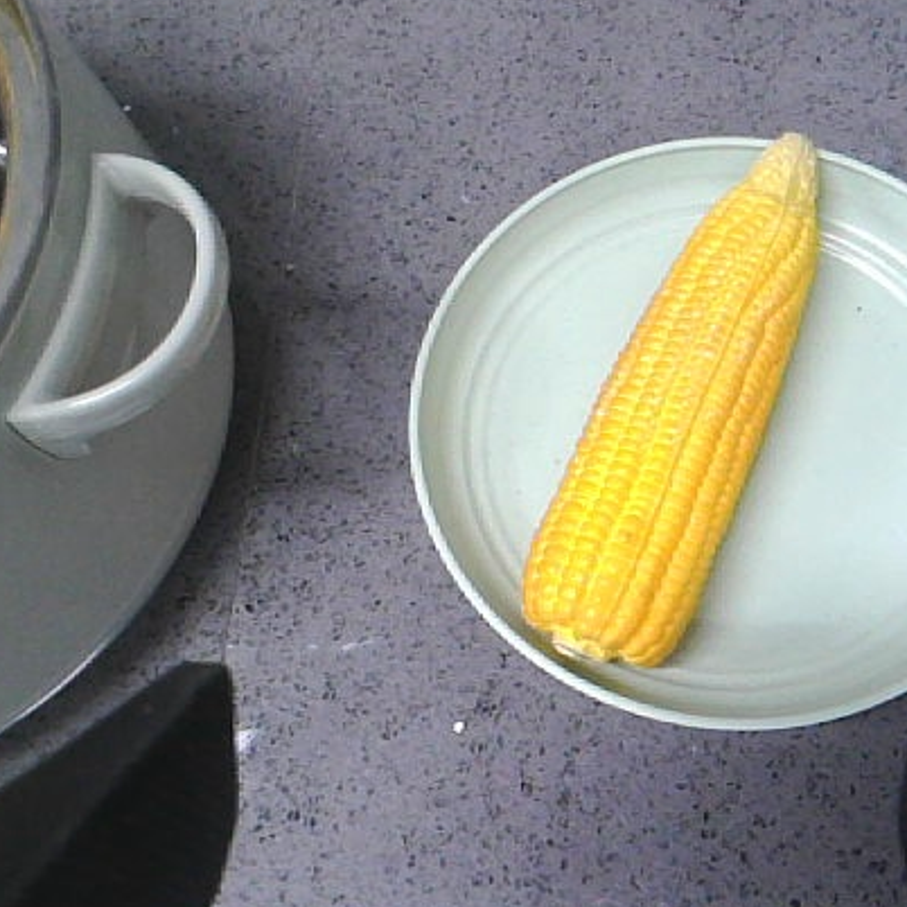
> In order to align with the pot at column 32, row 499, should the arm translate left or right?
left
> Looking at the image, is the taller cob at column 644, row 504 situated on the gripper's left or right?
right
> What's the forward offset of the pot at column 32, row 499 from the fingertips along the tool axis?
14.7cm
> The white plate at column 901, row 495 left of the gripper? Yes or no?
no
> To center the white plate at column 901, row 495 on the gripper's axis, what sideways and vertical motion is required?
10.1cm to the right; 6.1cm down
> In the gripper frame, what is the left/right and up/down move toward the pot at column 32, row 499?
12.8cm to the left; 3.0cm down
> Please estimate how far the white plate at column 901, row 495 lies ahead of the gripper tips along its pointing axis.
22.2cm
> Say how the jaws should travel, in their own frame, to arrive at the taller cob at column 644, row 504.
1.8cm to the right; 4.7cm down; 18.1cm forward
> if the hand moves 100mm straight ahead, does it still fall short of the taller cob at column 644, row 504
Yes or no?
yes
